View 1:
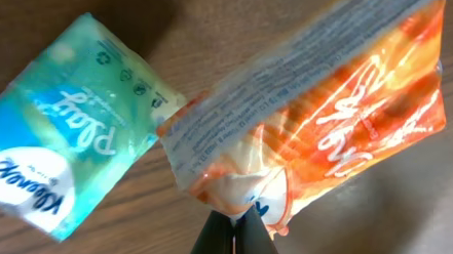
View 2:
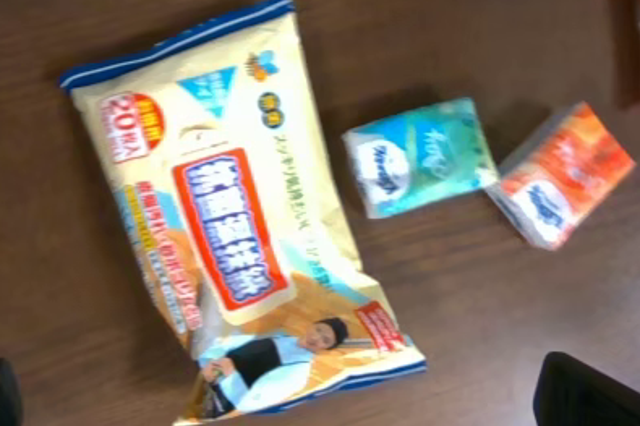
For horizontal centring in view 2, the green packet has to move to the left.
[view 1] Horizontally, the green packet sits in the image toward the left.
